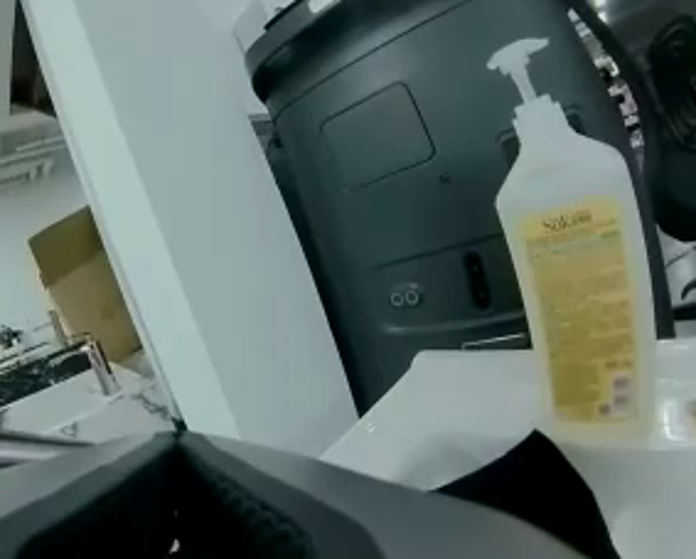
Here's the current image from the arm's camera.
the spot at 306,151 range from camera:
64.7 cm
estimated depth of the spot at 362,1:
47.9 cm
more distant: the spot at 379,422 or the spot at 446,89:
The spot at 446,89
